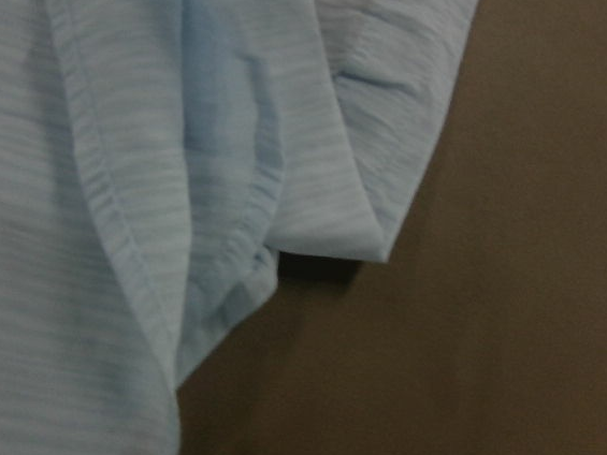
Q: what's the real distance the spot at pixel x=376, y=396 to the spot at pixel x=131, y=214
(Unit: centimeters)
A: 9.8cm
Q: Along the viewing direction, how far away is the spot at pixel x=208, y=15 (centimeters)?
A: Maybe 16.5cm.
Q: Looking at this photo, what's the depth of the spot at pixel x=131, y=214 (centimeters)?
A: The spot at pixel x=131, y=214 sits about 13.9cm away.
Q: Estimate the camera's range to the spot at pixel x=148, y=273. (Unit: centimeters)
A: About 13.6cm from the camera.
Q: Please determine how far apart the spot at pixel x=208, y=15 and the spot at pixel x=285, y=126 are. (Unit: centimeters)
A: I get 4.5cm.
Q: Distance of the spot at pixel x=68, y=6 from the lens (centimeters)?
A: Looks like 15.1cm.
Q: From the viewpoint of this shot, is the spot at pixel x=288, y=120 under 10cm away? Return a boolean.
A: false
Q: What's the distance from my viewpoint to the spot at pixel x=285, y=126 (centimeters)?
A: Depth: 16.6cm.
